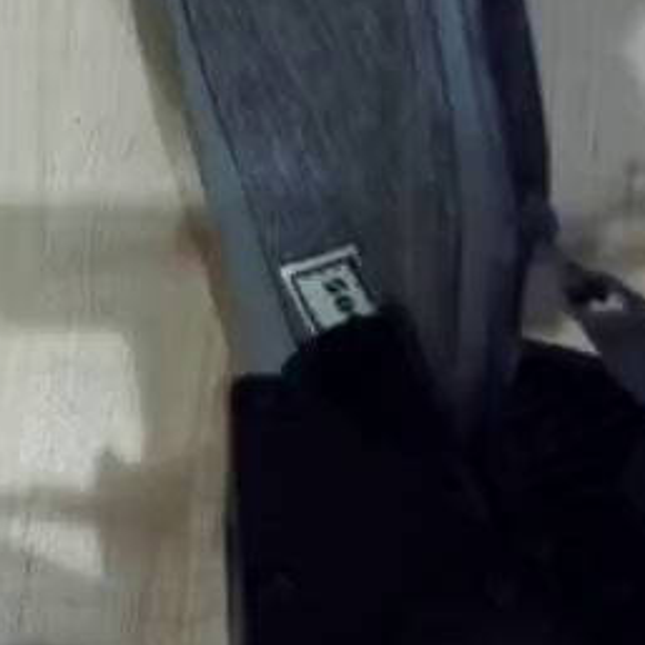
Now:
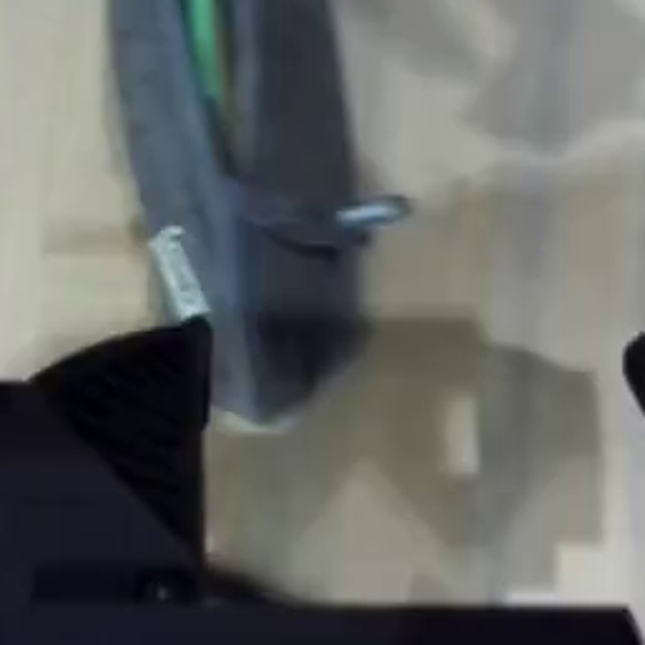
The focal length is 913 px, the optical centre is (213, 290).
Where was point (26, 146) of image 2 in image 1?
[7, 110]
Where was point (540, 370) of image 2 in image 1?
out of view
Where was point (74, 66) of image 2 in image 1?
out of view
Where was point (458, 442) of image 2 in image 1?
out of view
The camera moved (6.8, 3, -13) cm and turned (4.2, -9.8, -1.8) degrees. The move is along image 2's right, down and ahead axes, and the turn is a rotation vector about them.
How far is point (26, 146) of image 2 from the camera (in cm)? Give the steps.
Same point in image 1: (7, 110)
Lens distortion: small
Without the rotation = (7, 110) rotated by (-4.2, 9.8, 1.8) degrees = (172, 178)
Parallax in x = 172 − 26 = 146 px
Pixels from centre = 172 − 213 = -41 px
Depth = (focal length × move right − pixels from centre × move ahead) ÷ parallax = (913 × 6.8 − (-41) × (-13)) ÷ 146 = (6208.4 − 533) ÷ 146 = 5675.4 ÷ 146 = 38.9 cm
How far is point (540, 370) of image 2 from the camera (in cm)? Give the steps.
Same point in image 1: out of view, so can't triangulate
Estimated depth ≈ 36.4 cm
